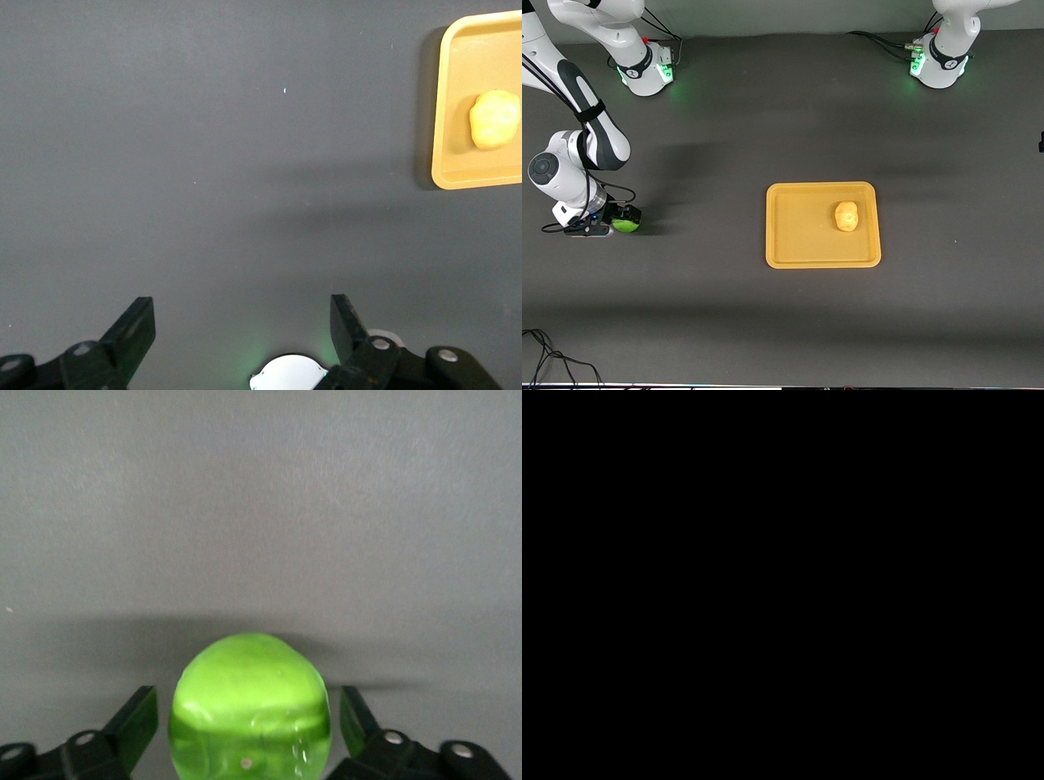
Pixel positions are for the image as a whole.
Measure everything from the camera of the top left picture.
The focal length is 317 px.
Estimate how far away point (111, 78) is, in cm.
50.2
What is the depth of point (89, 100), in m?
0.514
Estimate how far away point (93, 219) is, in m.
0.584
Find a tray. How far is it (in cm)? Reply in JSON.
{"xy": [457, 173], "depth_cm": 54.9}
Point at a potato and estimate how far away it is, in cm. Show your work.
Pixel: (495, 120)
Edge pixels: (495, 90), (495, 149)
Size in the image = 149 - 90 = 59 px
Actual size ≈ 9.1 cm
Distance from the camera = focal length · actual size / size in the image = 317 · 9.1 / 59 = 48.9 cm
